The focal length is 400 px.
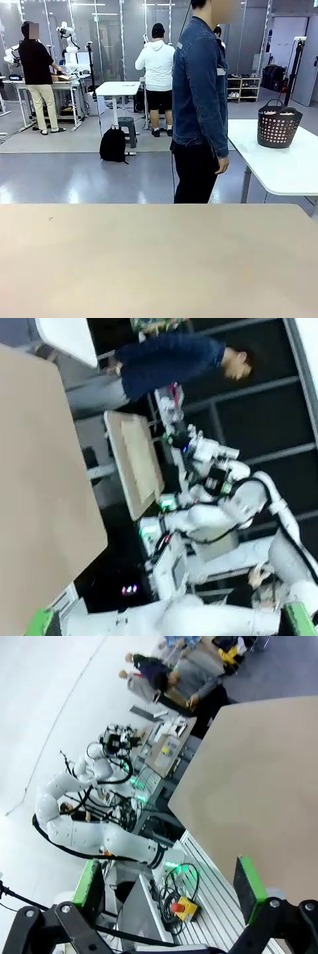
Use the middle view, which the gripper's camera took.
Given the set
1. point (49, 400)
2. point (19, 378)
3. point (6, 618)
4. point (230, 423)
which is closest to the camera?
point (6, 618)

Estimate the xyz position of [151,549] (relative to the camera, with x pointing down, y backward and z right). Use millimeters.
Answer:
(403, -2163, -43)

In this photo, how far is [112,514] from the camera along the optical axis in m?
2.21

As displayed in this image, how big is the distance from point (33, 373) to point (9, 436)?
0.28m

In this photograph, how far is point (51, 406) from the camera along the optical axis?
1.08 m

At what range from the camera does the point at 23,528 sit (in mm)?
770

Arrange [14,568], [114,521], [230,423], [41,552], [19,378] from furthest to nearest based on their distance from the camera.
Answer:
[230,423], [114,521], [19,378], [41,552], [14,568]

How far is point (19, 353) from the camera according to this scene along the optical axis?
944 millimetres

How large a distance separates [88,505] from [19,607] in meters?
0.52

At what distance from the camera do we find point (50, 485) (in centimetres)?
95.4

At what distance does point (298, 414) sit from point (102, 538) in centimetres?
411.6

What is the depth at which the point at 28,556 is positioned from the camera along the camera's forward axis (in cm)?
76.2

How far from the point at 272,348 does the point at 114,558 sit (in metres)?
3.68

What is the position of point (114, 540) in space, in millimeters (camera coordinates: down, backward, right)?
(342, -2126, -245)

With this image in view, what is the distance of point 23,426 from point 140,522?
1.34 m

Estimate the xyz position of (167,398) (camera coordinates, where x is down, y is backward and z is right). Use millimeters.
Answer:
(-852, -4232, 91)

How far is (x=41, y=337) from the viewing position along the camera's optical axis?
1202 millimetres

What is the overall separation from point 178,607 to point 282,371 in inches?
170.99

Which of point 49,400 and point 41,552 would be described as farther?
point 49,400

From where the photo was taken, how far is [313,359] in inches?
169.76

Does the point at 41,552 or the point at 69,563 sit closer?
the point at 41,552

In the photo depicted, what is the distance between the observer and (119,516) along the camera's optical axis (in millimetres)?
2163
